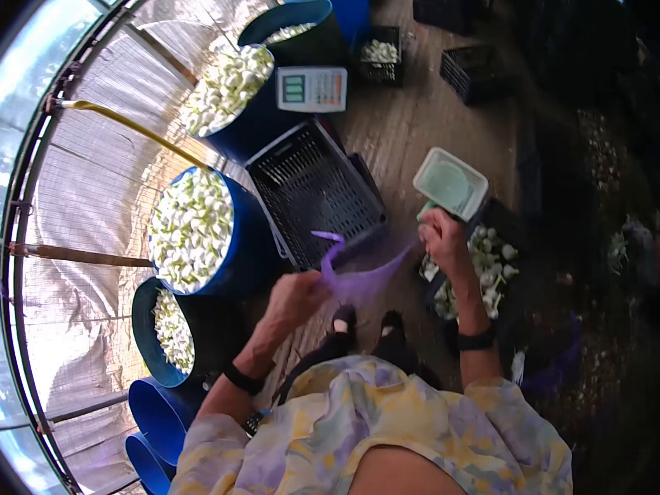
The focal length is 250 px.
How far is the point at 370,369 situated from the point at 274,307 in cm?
16.1

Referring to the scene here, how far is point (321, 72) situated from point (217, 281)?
85.2 cm

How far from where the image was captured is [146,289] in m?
1.221

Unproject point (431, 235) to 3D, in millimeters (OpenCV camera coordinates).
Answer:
(164, -20, 387)

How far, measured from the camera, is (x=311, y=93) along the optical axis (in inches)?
27.48

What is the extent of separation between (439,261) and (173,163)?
3138mm

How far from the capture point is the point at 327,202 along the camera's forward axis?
93.6 centimetres

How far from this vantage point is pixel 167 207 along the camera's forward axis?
103.6 centimetres

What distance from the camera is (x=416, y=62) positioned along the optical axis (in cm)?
130.9

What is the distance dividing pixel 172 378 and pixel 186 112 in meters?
1.482

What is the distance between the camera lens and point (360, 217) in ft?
2.975

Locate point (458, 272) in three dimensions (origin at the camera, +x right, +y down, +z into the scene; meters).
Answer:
(0.192, 0.037, 0.343)

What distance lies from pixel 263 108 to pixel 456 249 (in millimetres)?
986

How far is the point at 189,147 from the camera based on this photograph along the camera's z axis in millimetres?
2440

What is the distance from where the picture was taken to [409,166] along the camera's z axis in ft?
4.094

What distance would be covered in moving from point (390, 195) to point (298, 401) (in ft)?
3.703

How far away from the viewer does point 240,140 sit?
3.884 feet

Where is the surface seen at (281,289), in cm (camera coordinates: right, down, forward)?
(-7.3, 6.3, 36.7)
